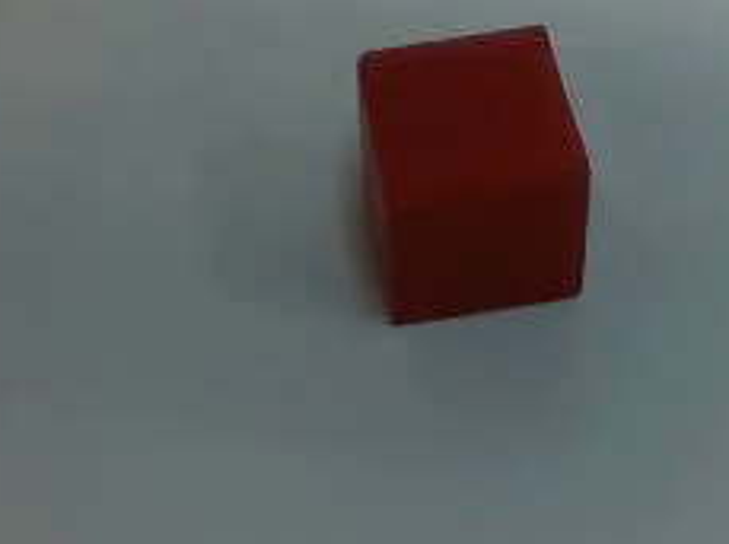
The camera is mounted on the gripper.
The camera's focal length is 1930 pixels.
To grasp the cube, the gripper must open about 2.1 inches.
